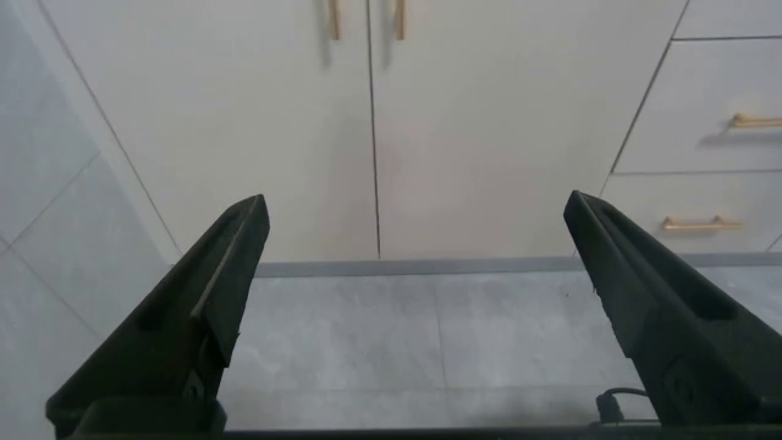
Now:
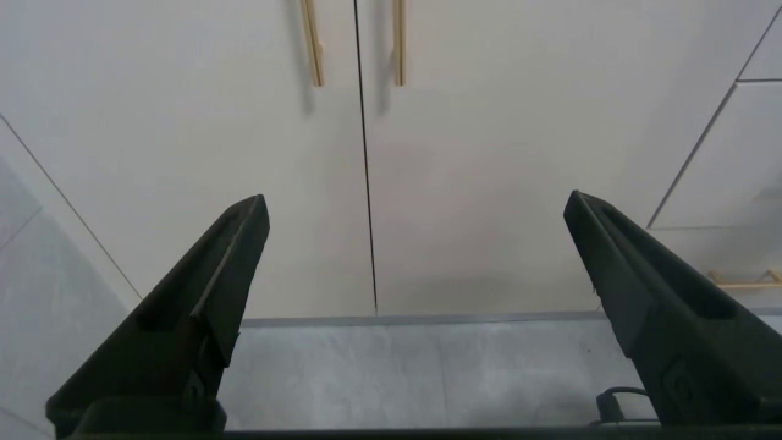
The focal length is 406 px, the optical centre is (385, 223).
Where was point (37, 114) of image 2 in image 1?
[107, 64]
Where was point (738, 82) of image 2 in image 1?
[673, 41]
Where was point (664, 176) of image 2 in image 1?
[621, 125]
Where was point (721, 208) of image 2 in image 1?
[672, 156]
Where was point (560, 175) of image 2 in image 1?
[533, 123]
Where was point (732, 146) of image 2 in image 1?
[675, 98]
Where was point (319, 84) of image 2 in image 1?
[336, 38]
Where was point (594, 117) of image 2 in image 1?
[559, 71]
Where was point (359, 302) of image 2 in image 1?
[364, 247]
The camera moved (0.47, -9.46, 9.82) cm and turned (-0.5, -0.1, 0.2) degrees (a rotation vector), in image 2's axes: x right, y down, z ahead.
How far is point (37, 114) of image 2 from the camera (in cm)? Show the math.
Same point in image 1: (107, 64)
Lens distortion: small
Corrected for the turn = (107, 64) rotated by (0.5, 0.1, -0.2) degrees = (107, 61)
Disparity in x = 107 − 37 = 70 px
Pixels from centre = 107 − 385 = -278 px
Depth = (focal length × move right − pixels from centre × move ahead) / disparity = (406 × 0.47 − (-278) × 9.82) / 70 = (190.82 − (-2729.96)) / 70 = 2920.78 / 70 = 41.7 cm
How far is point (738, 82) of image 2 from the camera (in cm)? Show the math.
Same point in image 1: (673, 41)
Lens distortion: small
Corrected for the turn = (673, 41) rotated by (0.5, 0.1, -0.2) degrees = (675, 35)
Disparity in x = 675 − 738 = -63 px
Pixels from centre = 675 − 385 = 290 px
Depth = (focal length × move right − pixels from centre × move ahead) / disparity = (406 × 0.47 − 290 × 9.82) / (-63) = (190.82 − 2847.8) / (-63) = -2656.98 / (-63) = 42.2 cm
